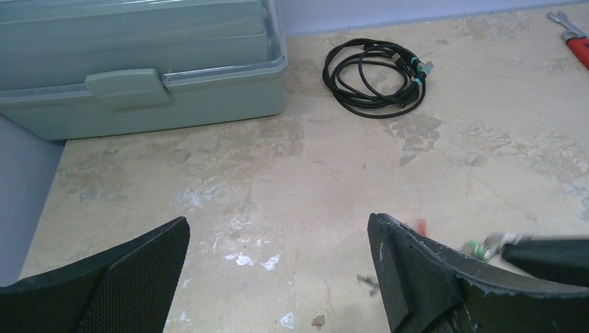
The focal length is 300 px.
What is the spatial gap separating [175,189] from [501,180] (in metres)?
0.473

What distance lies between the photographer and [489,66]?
21.52 inches

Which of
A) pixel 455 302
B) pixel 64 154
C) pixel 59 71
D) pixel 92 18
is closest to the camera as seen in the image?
pixel 455 302

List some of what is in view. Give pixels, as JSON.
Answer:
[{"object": "green tag", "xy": [475, 247]}]

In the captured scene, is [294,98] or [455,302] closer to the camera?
[455,302]

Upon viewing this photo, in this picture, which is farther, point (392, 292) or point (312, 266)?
point (312, 266)

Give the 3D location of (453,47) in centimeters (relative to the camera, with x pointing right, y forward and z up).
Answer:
(30.3, 57.9, 23.8)

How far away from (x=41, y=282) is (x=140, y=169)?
437 mm

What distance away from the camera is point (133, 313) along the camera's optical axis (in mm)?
90

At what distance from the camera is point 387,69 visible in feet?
1.810

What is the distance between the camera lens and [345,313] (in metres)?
0.343

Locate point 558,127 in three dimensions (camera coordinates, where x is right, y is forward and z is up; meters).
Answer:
(0.413, 0.469, 0.067)

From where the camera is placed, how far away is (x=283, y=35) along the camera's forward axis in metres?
0.430

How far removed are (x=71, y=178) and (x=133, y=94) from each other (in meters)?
0.183

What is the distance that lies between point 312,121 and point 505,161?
0.298 metres

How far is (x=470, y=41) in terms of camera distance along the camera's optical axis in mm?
587

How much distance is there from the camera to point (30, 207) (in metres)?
0.428

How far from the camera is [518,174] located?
1.405 feet
